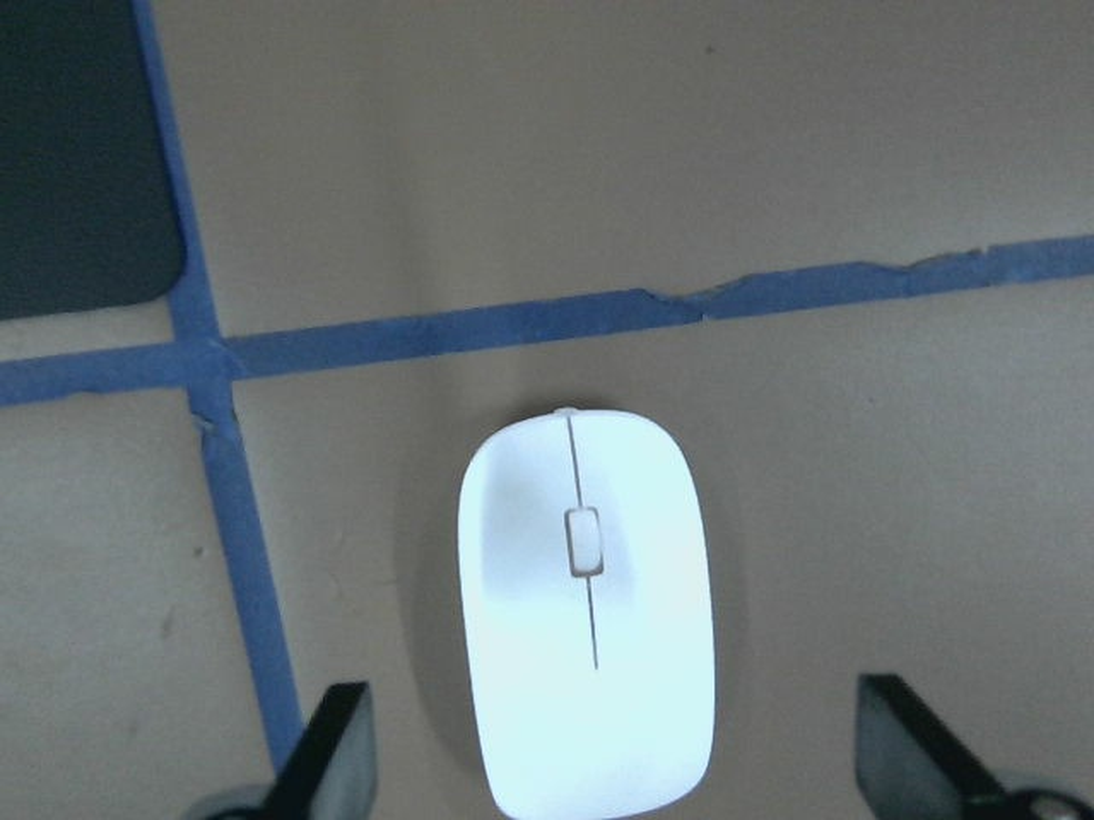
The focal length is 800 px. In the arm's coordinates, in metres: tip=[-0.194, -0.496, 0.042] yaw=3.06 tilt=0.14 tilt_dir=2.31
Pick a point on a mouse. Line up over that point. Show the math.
Mouse: pixel (578, 528)
Where the gripper would land: (592, 642)
Offset right in the picture ≈ -0.002 m
Offset up in the picture ≈ 0.027 m
Picture right, in the arm's axes = (cos(yaw), sin(yaw)) = (cos(3.06), sin(3.06)) = (-0.997, 0.082)
Picture up, in the arm's axes = (-sin(yaw), cos(yaw)) = (-0.082, -0.997)
Move = offset right · picture right + offset up · picture up = -0.002 · (-0.997, 0.082) + 0.027 · (-0.082, -0.997) = (0.000, -0.027) m
Goal = tip + move = (-0.194, -0.496) + (0.000, -0.027) = (-0.194, -0.523) m
Distance to move = √(0.000² + (-0.027)²) = 0.027 m
Already lined up (within 0.02 m)? 0.027 ≥ 0.02, so no
